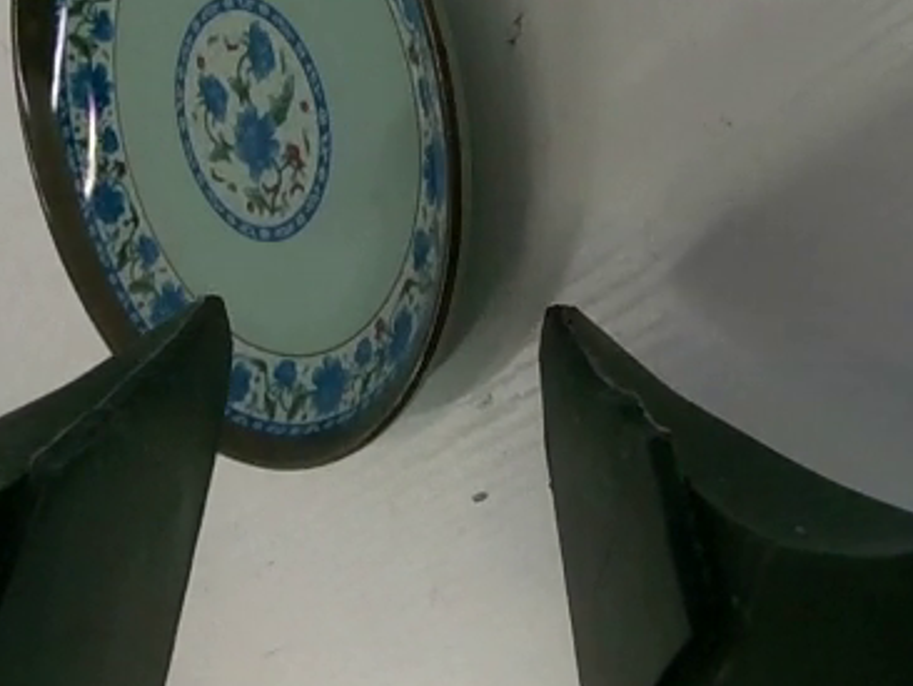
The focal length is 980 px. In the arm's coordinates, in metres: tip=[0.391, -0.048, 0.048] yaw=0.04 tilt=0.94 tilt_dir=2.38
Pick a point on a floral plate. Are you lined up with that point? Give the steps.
Floral plate: pixel (238, 113)
Going straight down, the gripper lands at: (522, 275)
Offset right in the picture ≈ -0.075 m
Offset up in the picture ≈ 0.020 m
Picture right, in the arm's axes = (cos(yaw), sin(yaw)) = (cos(0.04), sin(0.04)) = (0.999, 0.040)
Picture up, in the arm's axes = (-sin(yaw), cos(yaw)) = (-0.040, 0.999)
Move = offset right × picture right + offset up × picture up = -0.075 × (0.999, 0.040) + 0.020 × (-0.040, 0.999) = (-0.076, 0.017) m
Target = tip + move = (0.391, -0.048) + (-0.076, 0.017) = (0.315, -0.031) m
Length of the move = √((-0.076)² + 0.017²) = 0.078 m
Lined up (within 0.02 m)? 0.078 ≥ 0.02, so no
